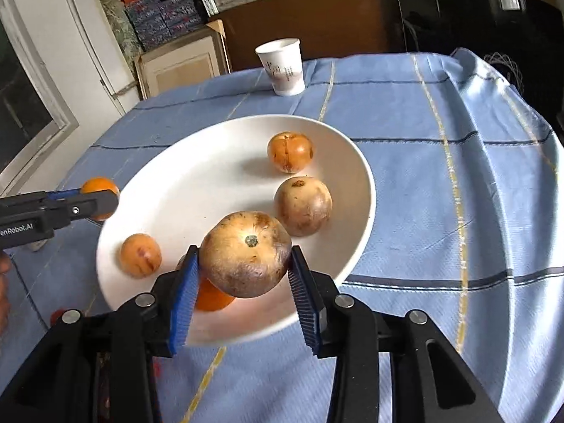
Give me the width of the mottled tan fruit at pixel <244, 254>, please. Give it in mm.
About 43 mm
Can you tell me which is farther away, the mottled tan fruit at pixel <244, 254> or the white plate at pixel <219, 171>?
The white plate
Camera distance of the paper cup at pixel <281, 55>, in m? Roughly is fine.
About 0.35 m
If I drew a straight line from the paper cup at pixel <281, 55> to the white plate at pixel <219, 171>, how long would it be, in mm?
About 211 mm
